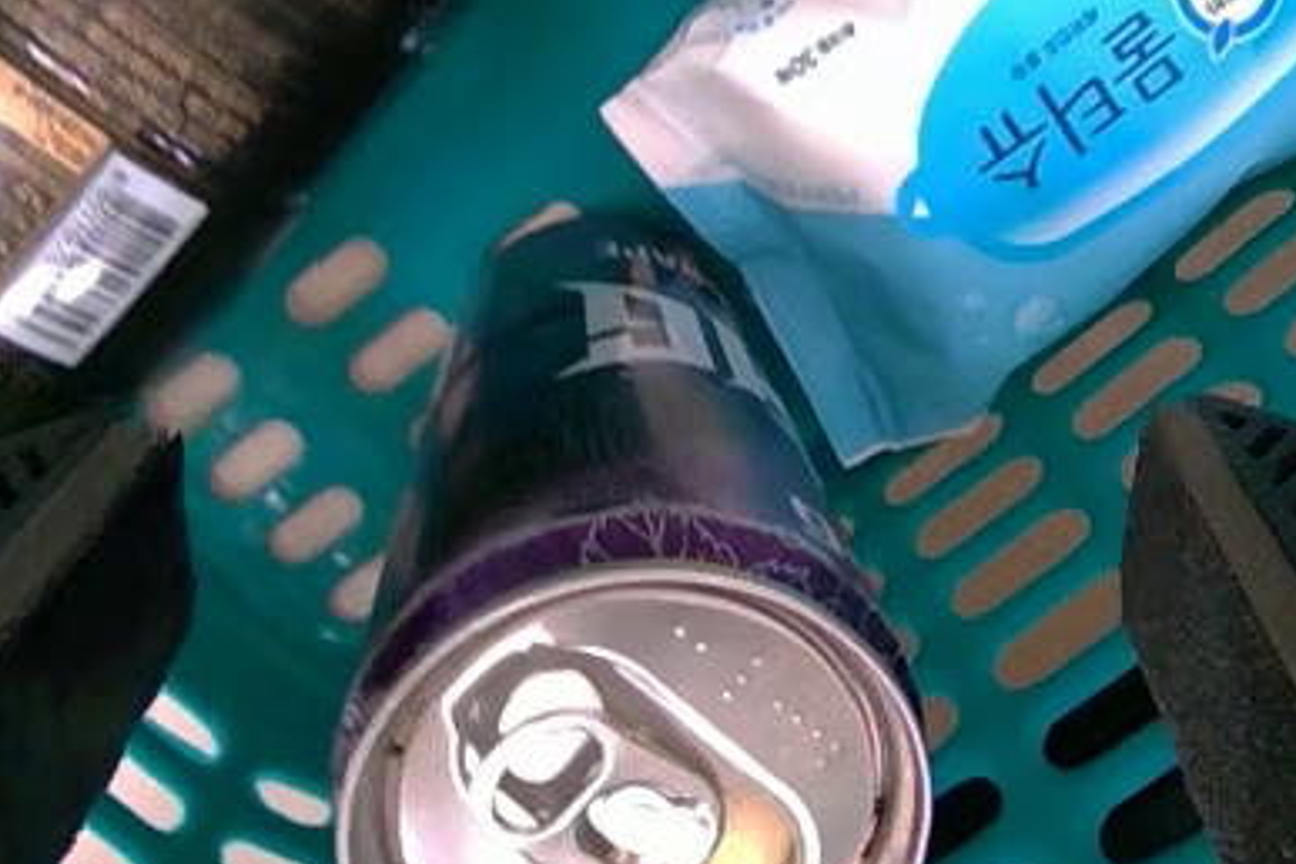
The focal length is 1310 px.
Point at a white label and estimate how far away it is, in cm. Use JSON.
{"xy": [112, 246], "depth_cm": 18.3}
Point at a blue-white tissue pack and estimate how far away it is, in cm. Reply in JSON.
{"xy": [942, 122], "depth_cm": 20.5}
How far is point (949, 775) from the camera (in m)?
0.18
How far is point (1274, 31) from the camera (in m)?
0.21
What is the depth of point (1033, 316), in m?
0.22
